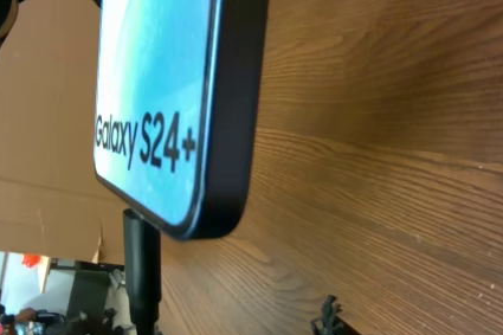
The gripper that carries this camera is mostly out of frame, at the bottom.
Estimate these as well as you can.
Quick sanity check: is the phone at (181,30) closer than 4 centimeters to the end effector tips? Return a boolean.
false
